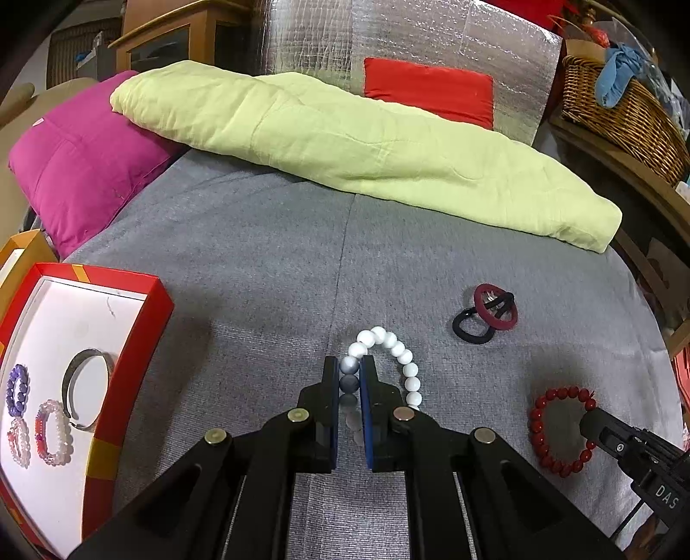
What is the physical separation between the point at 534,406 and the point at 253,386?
19.4 cm

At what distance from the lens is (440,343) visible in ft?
0.583

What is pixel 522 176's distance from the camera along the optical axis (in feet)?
1.015

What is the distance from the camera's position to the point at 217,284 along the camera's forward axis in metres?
0.194

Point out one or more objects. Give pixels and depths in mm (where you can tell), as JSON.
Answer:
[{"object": "red tray", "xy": [129, 357], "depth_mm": 116}, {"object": "long pale green quilt", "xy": [354, 142], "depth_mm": 267}, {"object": "pink cushion", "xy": [82, 168]}, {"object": "silver padded panel", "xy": [388, 38]}, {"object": "purple bead bracelet", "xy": [17, 390]}, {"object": "metal bangle", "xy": [84, 387]}]

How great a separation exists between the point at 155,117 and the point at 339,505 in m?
0.442

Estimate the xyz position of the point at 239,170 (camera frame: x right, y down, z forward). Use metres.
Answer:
(-0.148, -0.174, 0.320)

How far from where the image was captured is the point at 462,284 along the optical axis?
0.219 m

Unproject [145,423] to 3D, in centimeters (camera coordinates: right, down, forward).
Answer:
(-12.2, 7.8, 11.3)

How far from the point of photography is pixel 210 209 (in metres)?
0.261

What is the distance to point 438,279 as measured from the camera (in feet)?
0.725

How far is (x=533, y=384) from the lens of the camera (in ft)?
0.506

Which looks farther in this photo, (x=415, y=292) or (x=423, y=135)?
(x=423, y=135)

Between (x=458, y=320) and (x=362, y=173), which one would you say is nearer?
(x=458, y=320)

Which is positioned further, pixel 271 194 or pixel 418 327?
pixel 271 194

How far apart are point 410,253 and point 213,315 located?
0.179 meters

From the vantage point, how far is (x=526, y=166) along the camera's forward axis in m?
0.314

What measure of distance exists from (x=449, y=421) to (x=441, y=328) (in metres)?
0.070
